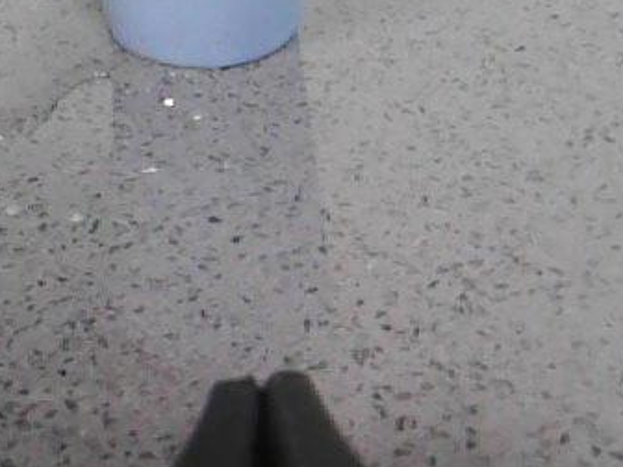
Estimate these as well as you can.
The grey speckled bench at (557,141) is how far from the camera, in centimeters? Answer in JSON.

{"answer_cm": 22.9}

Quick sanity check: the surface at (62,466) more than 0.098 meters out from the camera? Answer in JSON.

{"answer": true}

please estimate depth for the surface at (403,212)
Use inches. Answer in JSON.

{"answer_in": 8.1}

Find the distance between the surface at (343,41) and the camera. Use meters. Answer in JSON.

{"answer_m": 0.270}

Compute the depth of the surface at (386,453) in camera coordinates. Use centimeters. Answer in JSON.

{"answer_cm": 15.6}

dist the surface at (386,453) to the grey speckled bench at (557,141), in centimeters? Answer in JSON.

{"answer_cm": 10.6}

